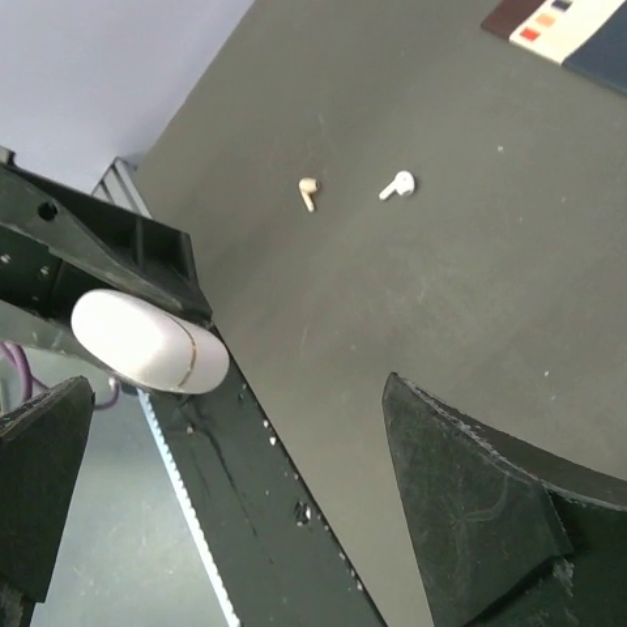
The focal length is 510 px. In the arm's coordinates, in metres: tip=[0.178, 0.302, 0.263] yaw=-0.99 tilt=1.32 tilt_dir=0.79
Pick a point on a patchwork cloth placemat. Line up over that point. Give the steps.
Patchwork cloth placemat: at (609, 39)
Where the gripper would land: (487, 457)
Offset right in the picture ≈ 0.125 m
Offset up in the picture ≈ 0.264 m
Picture right, in the arm's axes = (cos(yaw), sin(yaw)) = (cos(-0.99), sin(-0.99)) = (0.549, -0.836)
Picture up, in the arm's axes = (-sin(yaw), cos(yaw)) = (0.836, 0.549)
Move = offset right * picture right + offset up * picture up = 0.125 * (0.549, -0.836) + 0.264 * (0.836, 0.549) = (0.289, 0.040) m
Target = tip + move = (0.178, 0.302) + (0.289, 0.040) = (0.467, 0.342) m
Length of the move = sqrt(0.289^2 + 0.040^2) = 0.292 m
Lined up before moving (within 0.02 m)? 0.292 >= 0.02, so no
